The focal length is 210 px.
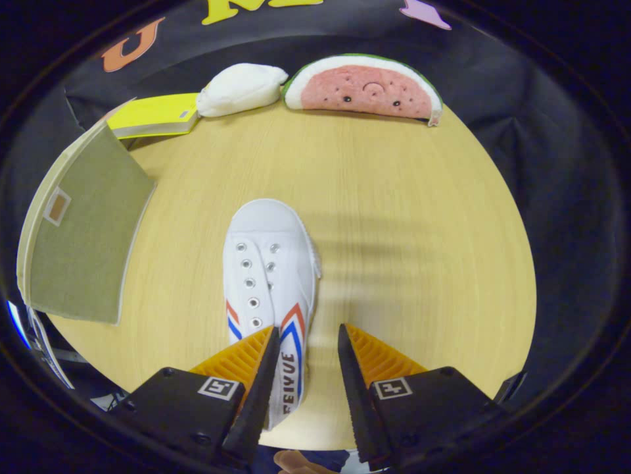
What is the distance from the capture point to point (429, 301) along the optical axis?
0.19 metres

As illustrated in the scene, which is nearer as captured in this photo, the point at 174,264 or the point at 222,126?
the point at 174,264

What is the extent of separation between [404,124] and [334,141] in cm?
16.4

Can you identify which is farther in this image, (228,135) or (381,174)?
(228,135)

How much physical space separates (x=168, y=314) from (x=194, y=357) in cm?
6.4

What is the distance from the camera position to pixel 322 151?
287 mm

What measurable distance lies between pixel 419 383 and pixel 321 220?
0.20m

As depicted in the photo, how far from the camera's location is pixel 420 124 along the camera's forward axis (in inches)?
12.94

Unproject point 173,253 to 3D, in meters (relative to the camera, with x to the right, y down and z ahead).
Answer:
(-0.173, 0.021, 0.216)

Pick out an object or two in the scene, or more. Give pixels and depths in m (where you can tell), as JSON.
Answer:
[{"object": "yellow book", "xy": [158, 115]}, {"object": "watermelon-slice plush", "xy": [364, 89], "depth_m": 0.263}, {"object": "white plush", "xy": [240, 89]}, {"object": "white canvas shoe", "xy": [270, 263]}, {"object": "round wooden table", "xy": [411, 217], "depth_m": 0.235}, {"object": "olive-green storage box", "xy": [82, 230]}]

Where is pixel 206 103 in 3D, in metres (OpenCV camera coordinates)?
(-0.208, -0.300, 0.286)

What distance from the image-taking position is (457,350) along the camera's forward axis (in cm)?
15.8

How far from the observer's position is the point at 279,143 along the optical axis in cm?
29.9

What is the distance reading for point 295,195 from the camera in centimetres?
25.0

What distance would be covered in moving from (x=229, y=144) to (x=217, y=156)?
0.115 feet

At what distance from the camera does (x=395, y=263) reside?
0.21 m

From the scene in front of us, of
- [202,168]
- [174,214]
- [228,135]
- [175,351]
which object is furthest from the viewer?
[228,135]

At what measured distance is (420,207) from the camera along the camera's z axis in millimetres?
243
